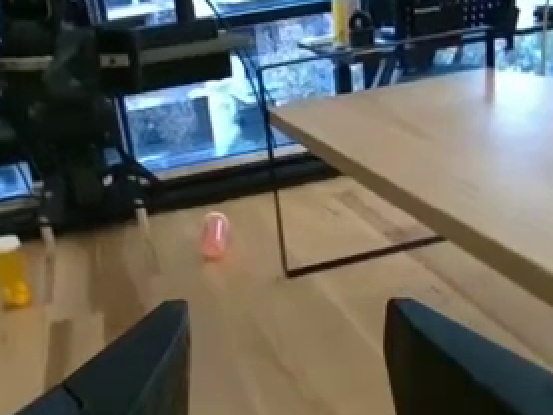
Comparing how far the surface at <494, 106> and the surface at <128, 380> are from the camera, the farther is the surface at <494, 106>.
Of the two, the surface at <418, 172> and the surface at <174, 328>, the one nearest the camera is the surface at <174, 328>.
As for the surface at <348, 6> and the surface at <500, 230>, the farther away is the surface at <348, 6>.
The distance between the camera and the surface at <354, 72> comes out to 267 cm.
